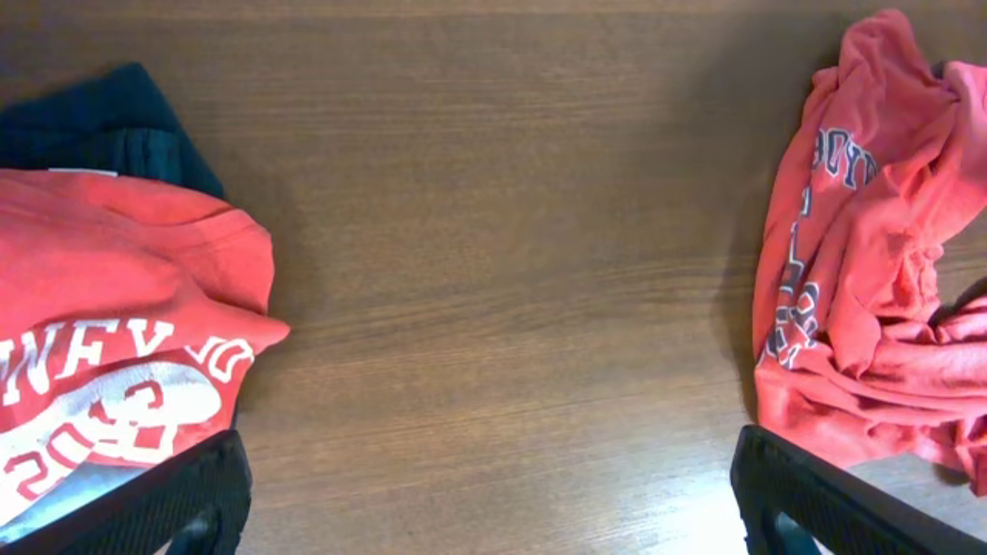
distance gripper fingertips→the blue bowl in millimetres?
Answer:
Can't see any blue bowl
How far does the dark garment sit from the gripper fingertips in millimetres?
Answer:
394 millimetres
Would a move to the left bring the gripper in line with the folded red shirt @ 107,339? Return a boolean.
Answer:
True
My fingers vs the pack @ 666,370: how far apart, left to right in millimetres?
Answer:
Not in frame
